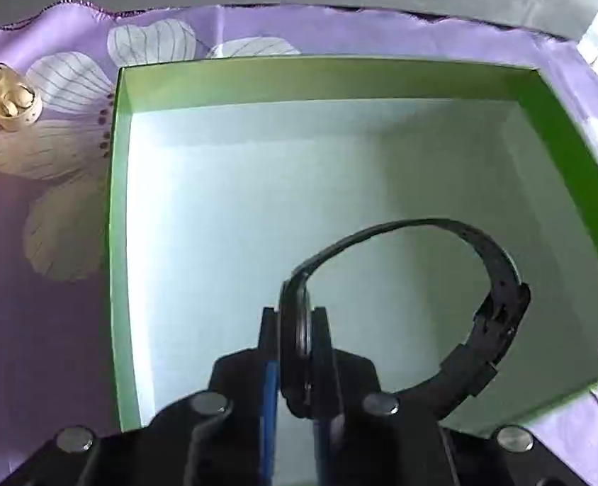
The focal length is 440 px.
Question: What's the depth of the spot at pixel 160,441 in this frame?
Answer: 7.0 cm

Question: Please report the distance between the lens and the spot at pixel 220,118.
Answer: 24.8 cm

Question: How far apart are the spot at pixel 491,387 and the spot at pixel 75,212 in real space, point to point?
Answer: 26.5 cm

